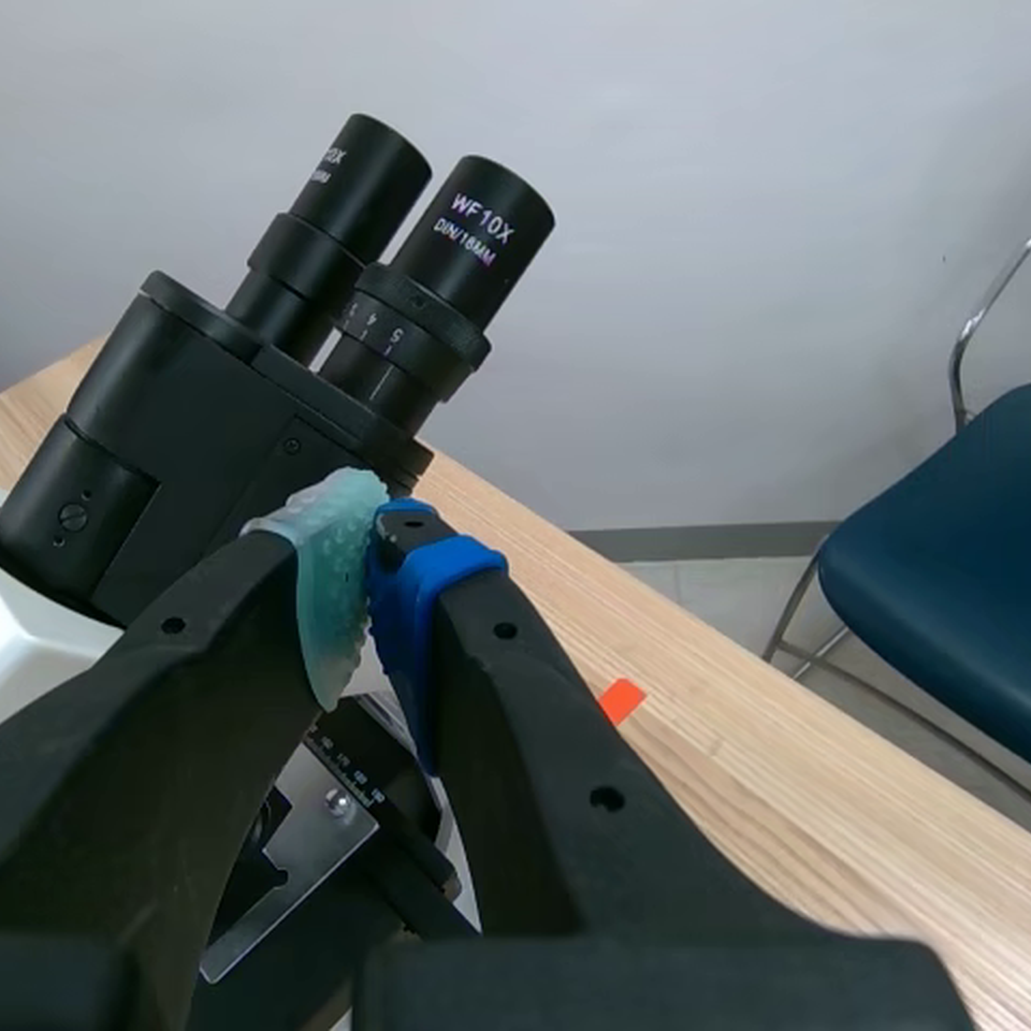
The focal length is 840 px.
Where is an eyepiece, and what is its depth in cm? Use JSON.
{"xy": [415, 321], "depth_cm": 18.8}
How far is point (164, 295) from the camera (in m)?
0.18
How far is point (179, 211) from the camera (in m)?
1.07
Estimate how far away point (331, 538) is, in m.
0.11
